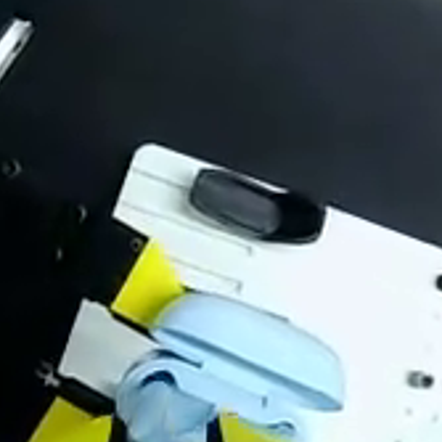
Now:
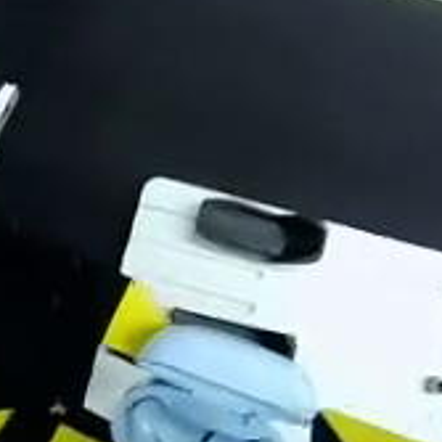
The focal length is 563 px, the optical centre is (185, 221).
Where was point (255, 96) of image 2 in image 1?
[256, 70]
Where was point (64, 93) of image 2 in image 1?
[64, 48]
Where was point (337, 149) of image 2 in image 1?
[336, 132]
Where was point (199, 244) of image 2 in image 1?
[190, 216]
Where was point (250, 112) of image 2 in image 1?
[250, 86]
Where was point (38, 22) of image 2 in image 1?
out of view
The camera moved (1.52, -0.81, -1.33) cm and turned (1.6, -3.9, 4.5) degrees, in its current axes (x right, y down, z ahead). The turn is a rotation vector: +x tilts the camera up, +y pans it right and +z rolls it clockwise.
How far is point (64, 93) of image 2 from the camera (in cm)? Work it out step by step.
Same point in image 1: (64, 48)
Lens distortion: too large to triangulate
Depth ≈ 33.8 cm
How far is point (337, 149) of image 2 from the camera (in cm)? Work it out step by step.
Same point in image 1: (336, 132)
Lens distortion: too large to triangulate
Depth ≈ 33.1 cm
